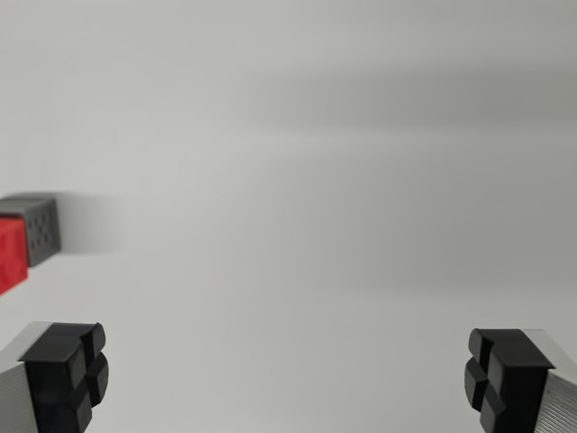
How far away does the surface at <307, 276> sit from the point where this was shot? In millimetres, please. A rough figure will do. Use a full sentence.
The surface at <307, 276> appears at a camera distance of 462 millimeters.
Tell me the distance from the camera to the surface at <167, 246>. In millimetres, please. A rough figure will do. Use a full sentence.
Measured from the camera, the surface at <167, 246> is 457 millimeters away.
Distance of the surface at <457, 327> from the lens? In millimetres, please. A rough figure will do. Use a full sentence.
From the viewpoint of this photo, the surface at <457, 327> is 471 millimeters away.
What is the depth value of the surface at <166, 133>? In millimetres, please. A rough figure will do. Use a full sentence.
The distance from the camera to the surface at <166, 133> is 433 millimeters.
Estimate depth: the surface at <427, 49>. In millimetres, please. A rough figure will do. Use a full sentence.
From where the picture was taken, the surface at <427, 49> is about 414 millimeters away.
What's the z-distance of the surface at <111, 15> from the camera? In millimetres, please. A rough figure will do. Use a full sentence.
In this image, the depth of the surface at <111, 15> is roughly 412 millimeters.
